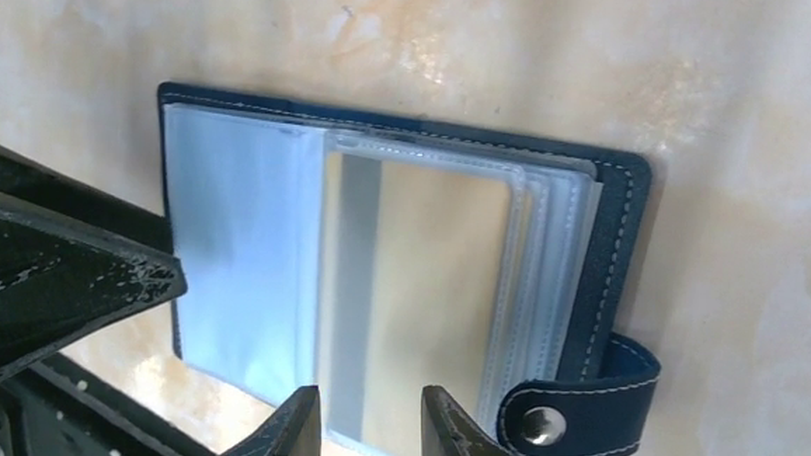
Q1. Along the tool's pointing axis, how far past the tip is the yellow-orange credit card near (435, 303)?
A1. Still 1.1 inches.

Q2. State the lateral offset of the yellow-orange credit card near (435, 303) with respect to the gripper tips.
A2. Just about 0.7 inches to the right.

